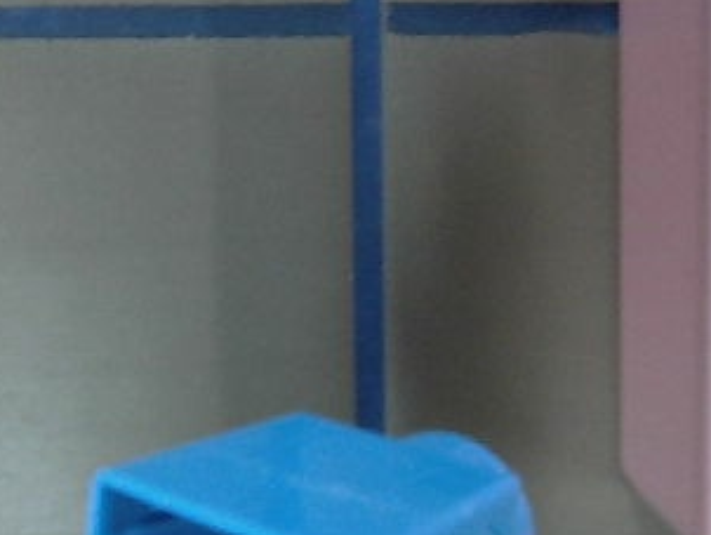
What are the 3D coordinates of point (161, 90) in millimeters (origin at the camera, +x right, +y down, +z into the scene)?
(-62, -56, 352)

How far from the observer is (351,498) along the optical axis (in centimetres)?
12.9

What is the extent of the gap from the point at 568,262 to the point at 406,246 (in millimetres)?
54

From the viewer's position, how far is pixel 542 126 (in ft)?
1.177

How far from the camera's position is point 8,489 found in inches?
13.74

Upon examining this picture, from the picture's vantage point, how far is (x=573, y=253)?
0.359 m

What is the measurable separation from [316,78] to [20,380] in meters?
0.135

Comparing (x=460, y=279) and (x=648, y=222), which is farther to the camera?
(x=460, y=279)

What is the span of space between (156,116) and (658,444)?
18.4cm

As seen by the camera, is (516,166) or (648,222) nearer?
(648,222)

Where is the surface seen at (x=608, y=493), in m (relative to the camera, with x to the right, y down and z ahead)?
(0.085, 0.076, 0.360)

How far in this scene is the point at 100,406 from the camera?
351 mm

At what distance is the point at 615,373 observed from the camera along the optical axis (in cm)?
36.0

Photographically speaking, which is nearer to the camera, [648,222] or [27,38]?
[648,222]

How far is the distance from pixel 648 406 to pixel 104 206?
0.180 metres

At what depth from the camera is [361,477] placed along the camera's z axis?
137 millimetres

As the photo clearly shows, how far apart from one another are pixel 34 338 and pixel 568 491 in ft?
0.596

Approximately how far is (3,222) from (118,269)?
0.127 ft

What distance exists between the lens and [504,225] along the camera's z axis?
0.358 m

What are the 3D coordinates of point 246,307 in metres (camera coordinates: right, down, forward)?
(-0.035, 0.013, 0.353)

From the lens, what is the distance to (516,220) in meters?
0.358
